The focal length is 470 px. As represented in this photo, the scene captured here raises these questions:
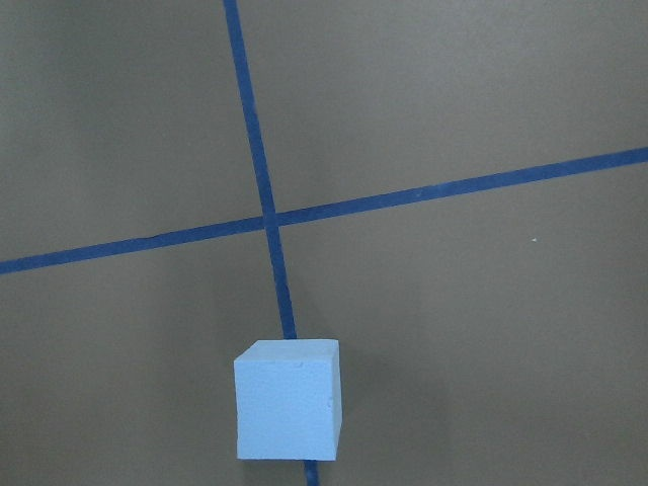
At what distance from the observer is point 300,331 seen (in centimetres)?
34.2

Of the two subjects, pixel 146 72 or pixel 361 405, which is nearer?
pixel 361 405

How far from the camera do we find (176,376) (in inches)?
13.90

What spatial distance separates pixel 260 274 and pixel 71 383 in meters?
0.174

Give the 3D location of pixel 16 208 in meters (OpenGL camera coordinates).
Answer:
(-0.246, 0.027, -0.372)

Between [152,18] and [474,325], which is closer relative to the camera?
[474,325]

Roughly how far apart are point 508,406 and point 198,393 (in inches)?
8.80

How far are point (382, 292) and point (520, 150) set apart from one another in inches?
5.43

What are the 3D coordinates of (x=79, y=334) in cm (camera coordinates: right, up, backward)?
(-19.1, -7.3, -36.4)

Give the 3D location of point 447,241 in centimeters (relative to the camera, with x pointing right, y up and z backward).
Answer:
(8.7, 0.0, -33.0)

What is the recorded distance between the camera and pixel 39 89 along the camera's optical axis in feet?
1.215

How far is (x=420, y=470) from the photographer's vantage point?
0.330 metres

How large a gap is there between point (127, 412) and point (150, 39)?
28.7 centimetres

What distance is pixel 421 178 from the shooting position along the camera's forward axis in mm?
332

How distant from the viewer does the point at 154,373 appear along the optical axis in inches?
13.99

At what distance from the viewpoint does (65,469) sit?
1.193 ft

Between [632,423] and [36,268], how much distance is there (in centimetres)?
45.0

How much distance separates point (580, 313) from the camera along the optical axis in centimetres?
31.8

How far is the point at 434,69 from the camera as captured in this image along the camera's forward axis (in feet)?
1.087

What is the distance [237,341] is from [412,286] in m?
0.135

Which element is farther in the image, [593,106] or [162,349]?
[162,349]
